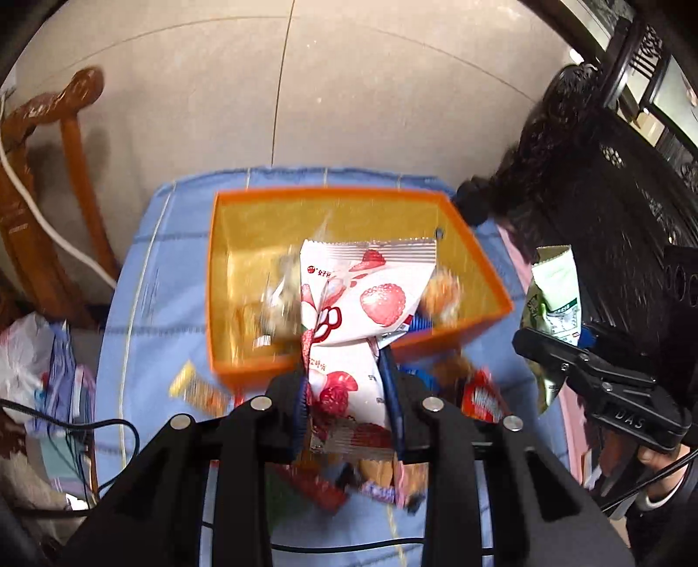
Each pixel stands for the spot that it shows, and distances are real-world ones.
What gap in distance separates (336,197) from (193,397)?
309 mm

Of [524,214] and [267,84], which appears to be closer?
[267,84]

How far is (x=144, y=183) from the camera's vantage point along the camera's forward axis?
0.413m

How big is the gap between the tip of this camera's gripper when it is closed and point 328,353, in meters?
0.035

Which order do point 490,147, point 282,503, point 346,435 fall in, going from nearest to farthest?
1. point 346,435
2. point 282,503
3. point 490,147

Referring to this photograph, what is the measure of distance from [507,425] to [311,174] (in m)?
0.521

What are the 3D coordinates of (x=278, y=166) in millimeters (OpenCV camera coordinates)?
(-130, -234, 471)

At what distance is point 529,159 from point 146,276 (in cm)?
72.3

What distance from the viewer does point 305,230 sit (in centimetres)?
38.3

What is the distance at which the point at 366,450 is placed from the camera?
8.9cm

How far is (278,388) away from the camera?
0.088 meters

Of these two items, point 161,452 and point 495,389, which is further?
point 495,389

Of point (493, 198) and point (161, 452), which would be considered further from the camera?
point (493, 198)

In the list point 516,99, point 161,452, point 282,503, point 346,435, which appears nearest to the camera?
point 161,452

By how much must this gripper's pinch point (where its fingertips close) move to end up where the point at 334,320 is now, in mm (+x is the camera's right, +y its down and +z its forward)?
(-4, -22, -30)

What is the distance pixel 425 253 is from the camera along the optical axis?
3.92 inches

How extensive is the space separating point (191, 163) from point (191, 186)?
0.047 meters

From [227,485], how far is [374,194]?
36.8 centimetres

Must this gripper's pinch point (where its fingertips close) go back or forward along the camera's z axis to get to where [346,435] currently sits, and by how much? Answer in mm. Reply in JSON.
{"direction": "back", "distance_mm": 40}

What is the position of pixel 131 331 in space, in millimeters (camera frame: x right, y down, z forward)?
(-289, 59, 273)

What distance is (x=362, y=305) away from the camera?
101 millimetres

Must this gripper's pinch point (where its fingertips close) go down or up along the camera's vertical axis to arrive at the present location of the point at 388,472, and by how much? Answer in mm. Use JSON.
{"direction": "down", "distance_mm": 161}

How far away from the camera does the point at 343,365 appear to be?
0.312 feet

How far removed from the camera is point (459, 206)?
52.2 centimetres

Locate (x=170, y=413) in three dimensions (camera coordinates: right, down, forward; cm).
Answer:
(-20.4, 14.6, 23.8)

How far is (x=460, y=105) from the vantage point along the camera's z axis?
39.1 centimetres

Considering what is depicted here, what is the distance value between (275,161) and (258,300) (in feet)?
0.930
